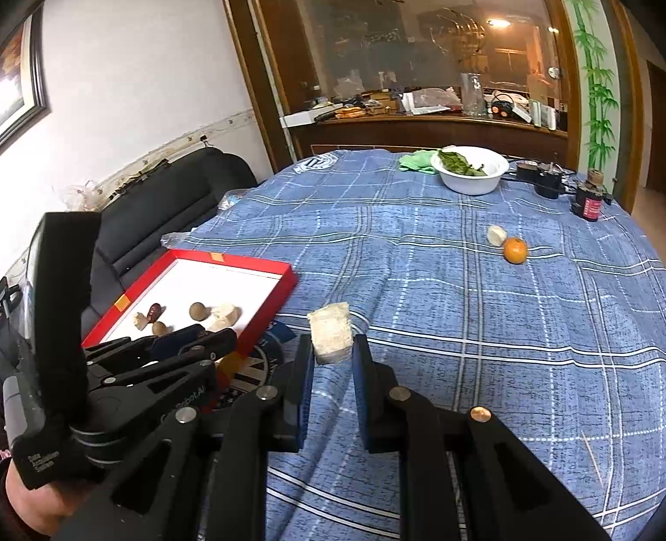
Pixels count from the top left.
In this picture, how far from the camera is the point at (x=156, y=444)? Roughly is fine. 5 centimetres.
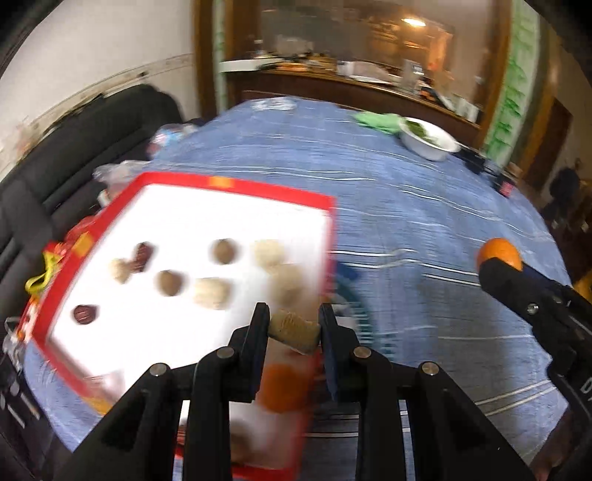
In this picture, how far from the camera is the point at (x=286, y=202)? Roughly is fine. 24 centimetres.
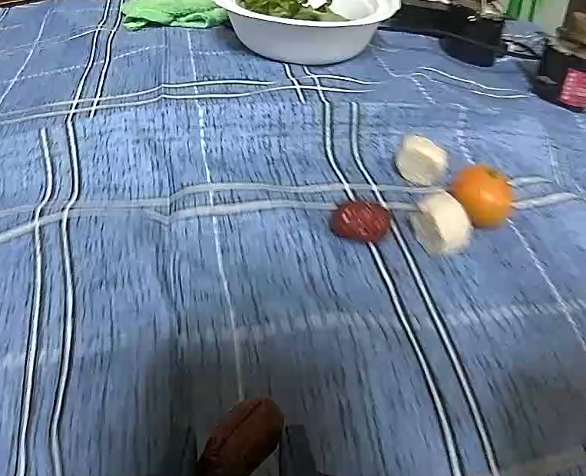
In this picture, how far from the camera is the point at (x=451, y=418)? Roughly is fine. 15 centimetres.
